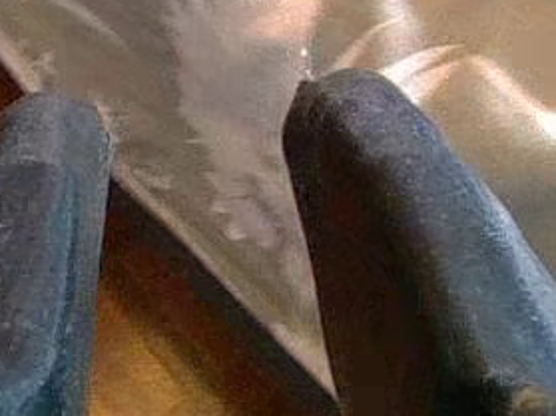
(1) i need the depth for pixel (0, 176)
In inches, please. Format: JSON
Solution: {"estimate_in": 2.7}
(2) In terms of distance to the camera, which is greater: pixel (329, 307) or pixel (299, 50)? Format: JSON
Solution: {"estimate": "pixel (299, 50)"}
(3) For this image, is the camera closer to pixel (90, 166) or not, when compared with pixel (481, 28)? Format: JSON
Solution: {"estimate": true}
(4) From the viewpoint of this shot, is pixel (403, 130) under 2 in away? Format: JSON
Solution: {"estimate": false}
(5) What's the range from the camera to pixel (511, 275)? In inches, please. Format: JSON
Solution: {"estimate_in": 2.5}
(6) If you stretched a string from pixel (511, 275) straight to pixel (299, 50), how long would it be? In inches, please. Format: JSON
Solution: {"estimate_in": 7.1}
